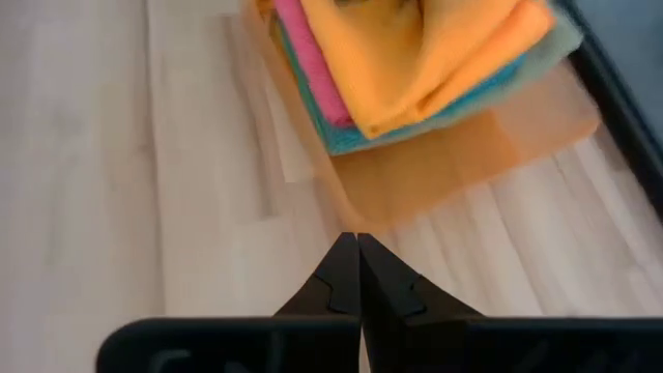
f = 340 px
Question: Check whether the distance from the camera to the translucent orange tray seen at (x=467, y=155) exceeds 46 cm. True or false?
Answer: False

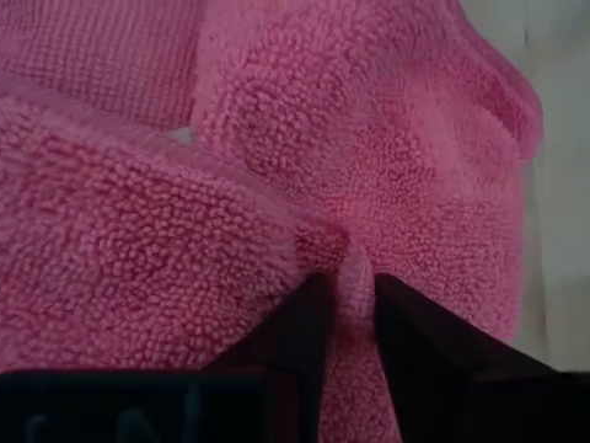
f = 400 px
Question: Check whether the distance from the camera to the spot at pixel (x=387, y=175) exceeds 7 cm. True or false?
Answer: True

